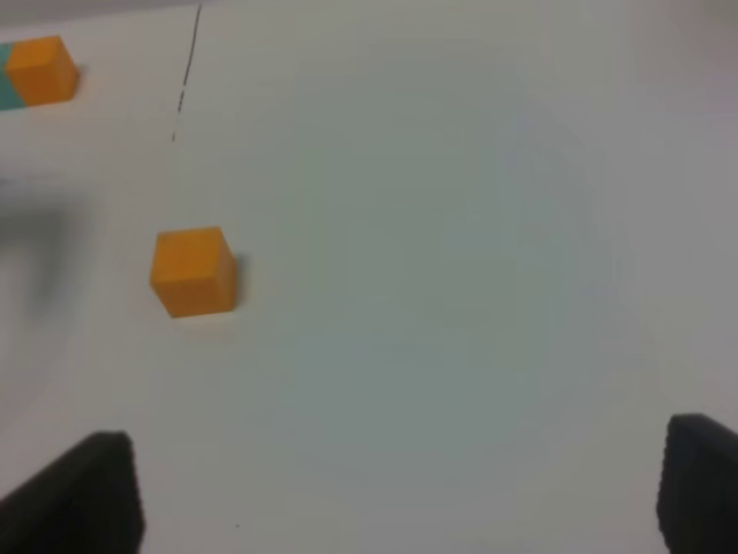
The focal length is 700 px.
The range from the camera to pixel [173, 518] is 35.1 cm.
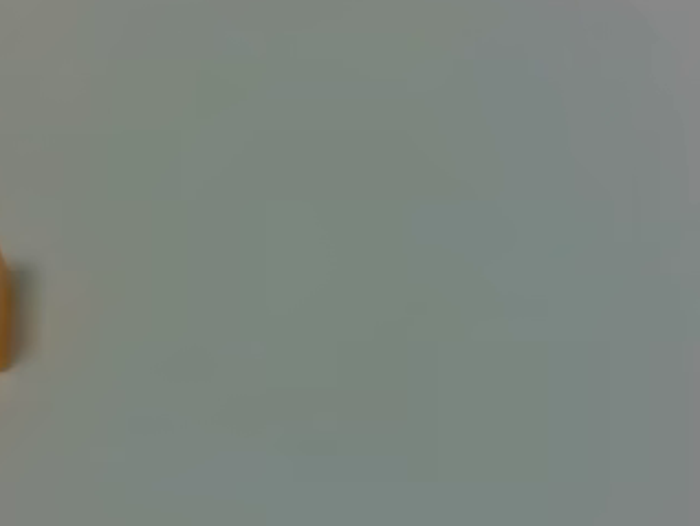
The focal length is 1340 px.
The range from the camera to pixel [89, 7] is 54.0 cm.
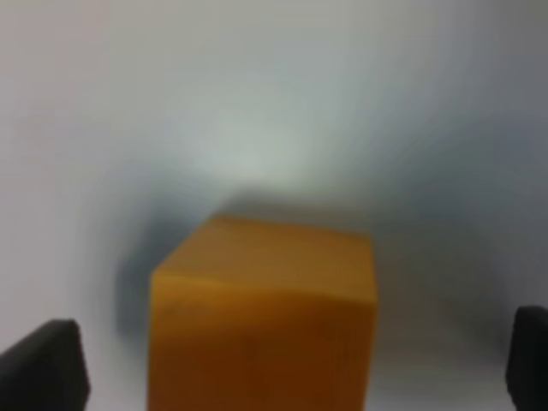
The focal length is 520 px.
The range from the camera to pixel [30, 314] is 13.5 cm.
